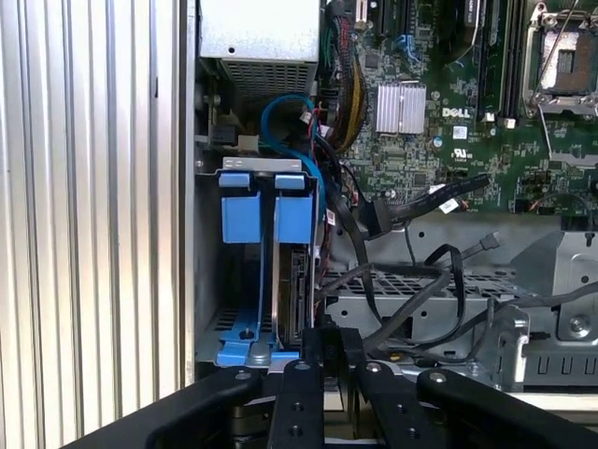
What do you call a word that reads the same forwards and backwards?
A word that reads the same in both directions is called a palindrome.

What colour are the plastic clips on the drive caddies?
Blue

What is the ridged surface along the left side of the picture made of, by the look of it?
Metal

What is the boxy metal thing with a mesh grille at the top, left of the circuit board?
A power supply unit

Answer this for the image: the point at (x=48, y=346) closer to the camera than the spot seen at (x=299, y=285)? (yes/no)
no

